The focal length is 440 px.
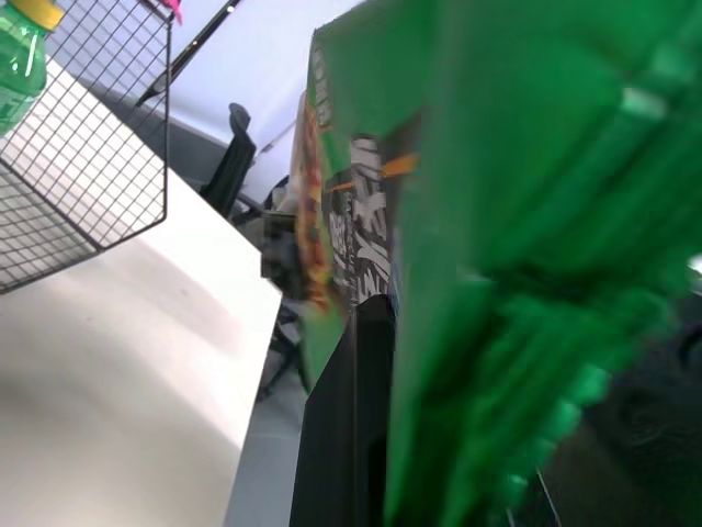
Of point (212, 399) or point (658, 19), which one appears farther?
point (212, 399)

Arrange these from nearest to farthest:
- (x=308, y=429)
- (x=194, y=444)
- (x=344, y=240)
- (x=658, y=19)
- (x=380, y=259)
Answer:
1. (x=658, y=19)
2. (x=308, y=429)
3. (x=380, y=259)
4. (x=344, y=240)
5. (x=194, y=444)

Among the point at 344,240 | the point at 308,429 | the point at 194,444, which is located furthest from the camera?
the point at 194,444

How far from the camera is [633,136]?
0.156ft

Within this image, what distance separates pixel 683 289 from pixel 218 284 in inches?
21.26

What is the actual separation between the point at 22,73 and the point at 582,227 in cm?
36.3

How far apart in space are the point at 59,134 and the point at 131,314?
27.5 centimetres

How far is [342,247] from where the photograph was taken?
0.452 ft

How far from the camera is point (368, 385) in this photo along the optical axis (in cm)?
7.0

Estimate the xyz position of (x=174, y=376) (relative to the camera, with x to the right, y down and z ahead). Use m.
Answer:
(-0.150, 0.094, 0.367)

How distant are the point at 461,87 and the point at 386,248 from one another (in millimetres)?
47

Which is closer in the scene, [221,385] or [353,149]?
[353,149]

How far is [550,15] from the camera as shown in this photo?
52 millimetres

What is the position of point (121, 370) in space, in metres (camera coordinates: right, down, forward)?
(-0.174, 0.079, 0.324)

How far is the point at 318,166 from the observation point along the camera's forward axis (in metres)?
0.159

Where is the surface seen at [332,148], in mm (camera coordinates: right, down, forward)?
(-6, -38, 142)

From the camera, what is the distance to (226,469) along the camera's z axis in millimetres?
334

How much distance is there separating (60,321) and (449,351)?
0.340m

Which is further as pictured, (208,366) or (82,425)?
(208,366)

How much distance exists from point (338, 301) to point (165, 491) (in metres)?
0.223

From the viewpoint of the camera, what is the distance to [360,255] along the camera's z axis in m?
0.121

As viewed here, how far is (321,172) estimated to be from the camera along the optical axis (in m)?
0.157

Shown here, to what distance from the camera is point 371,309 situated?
0.087m
